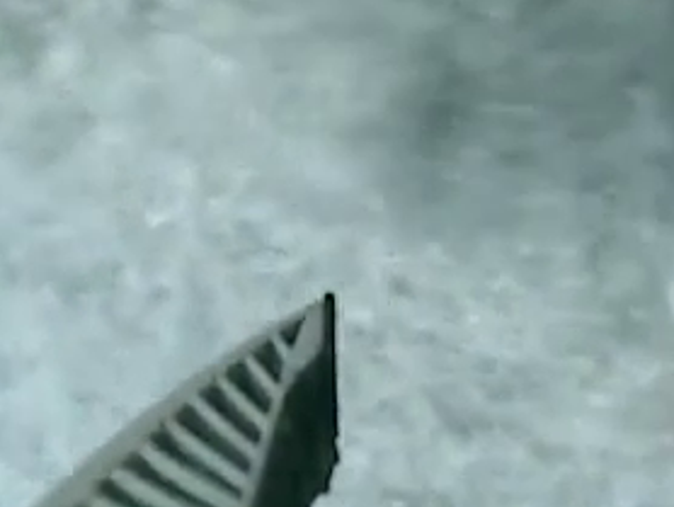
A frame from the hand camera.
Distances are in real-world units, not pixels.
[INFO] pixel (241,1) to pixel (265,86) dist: 1.1 cm.
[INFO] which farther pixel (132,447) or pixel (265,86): Pixel (265,86).
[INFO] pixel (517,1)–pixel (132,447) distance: 6.2 cm.
